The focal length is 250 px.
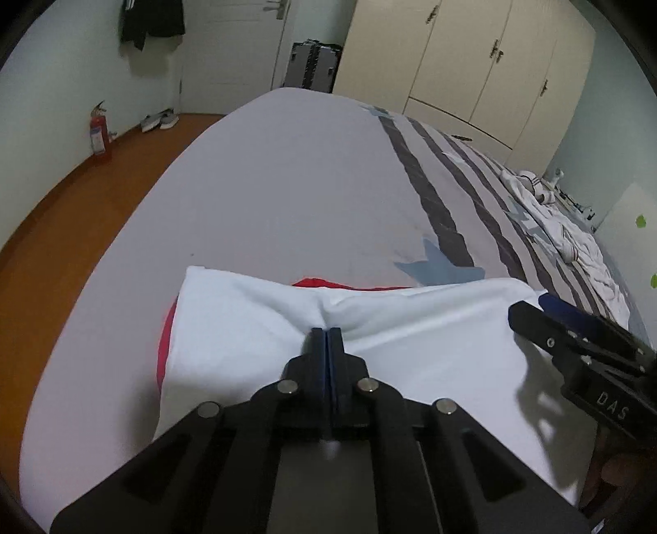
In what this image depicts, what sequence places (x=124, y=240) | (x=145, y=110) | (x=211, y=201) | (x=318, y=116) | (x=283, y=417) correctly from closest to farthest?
(x=283, y=417) < (x=124, y=240) < (x=211, y=201) < (x=318, y=116) < (x=145, y=110)

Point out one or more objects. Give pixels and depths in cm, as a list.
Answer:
- bed (267, 185): 23.4 cm
- white garment (255, 325): 12.8 cm

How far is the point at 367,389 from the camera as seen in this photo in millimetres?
79

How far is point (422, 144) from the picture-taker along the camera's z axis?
46.1 cm

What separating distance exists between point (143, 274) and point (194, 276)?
0.156 ft

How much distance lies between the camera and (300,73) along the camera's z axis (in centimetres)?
104.6

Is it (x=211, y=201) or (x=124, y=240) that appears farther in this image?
(x=211, y=201)

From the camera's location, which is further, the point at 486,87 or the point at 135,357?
the point at 486,87

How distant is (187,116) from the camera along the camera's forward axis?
1.476 metres

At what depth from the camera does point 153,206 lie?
0.606 ft

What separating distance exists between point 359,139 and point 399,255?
0.863 feet

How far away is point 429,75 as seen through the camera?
925mm

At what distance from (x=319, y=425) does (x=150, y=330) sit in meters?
0.114

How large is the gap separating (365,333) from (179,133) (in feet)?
5.711

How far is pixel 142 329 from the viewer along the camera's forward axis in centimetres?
11.8

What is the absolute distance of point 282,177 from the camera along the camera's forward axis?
0.249m

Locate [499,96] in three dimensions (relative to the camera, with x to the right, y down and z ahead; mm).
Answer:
(996, -991, 917)

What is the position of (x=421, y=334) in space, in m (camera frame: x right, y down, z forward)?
(0.059, 0.039, 0.143)
